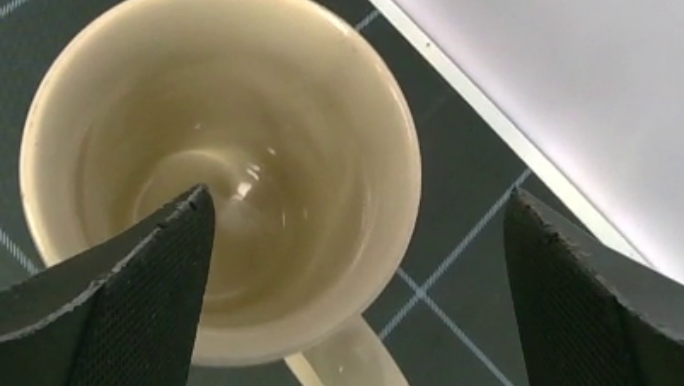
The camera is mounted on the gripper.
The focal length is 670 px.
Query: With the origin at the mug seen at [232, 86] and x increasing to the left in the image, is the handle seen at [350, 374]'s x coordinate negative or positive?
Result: Negative.
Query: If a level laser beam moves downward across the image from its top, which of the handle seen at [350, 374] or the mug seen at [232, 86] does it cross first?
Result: The mug.
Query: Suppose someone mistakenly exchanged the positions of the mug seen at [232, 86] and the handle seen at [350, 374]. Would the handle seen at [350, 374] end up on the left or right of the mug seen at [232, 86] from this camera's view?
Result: Left.
